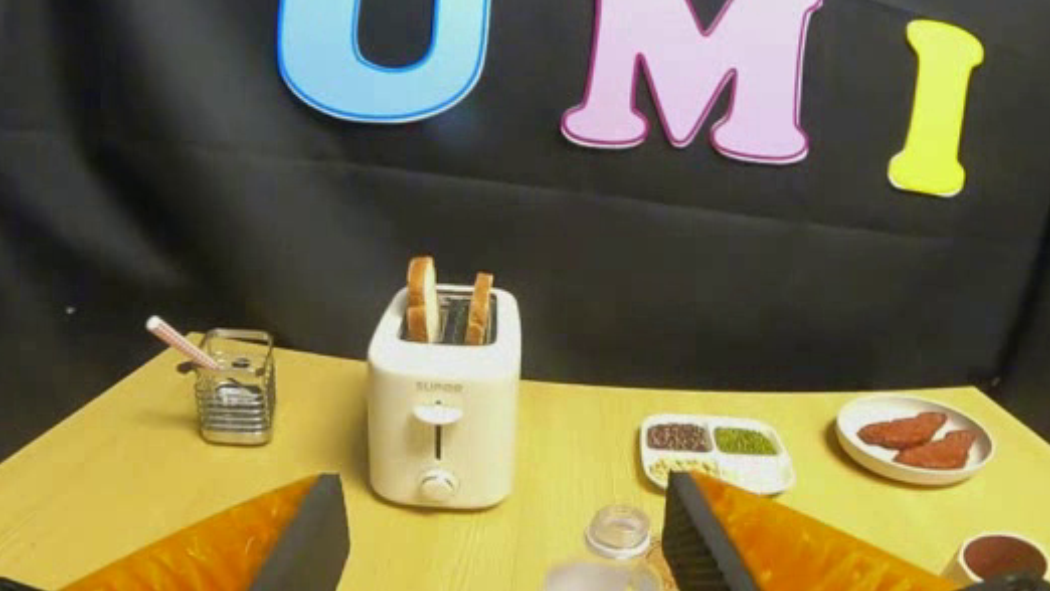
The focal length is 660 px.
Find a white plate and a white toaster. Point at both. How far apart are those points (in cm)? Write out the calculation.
White plate: pixel (882, 407), depth: about 67.8 cm
White toaster: pixel (445, 386), depth: about 45.6 cm
Difference across the image: about 50.5 cm
Depth difference = 67.8 - 45.6 = 22.2 cm
Total distance = sqrt(difference across the image^2 + depth difference^2) = sqrt(50.5^2 + 22.2^2) = 55.2 cm
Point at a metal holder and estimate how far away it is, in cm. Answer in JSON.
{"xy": [238, 397], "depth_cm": 53.3}
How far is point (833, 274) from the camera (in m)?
0.87
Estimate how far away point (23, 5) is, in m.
0.70
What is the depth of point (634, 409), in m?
0.70
